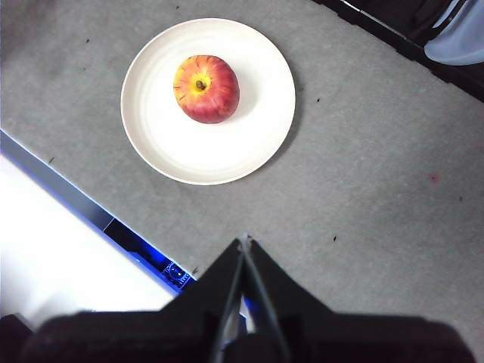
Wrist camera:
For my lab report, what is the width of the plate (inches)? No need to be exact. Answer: My estimate is 8 inches.
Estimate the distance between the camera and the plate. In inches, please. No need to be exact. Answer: I'd estimate 16 inches.
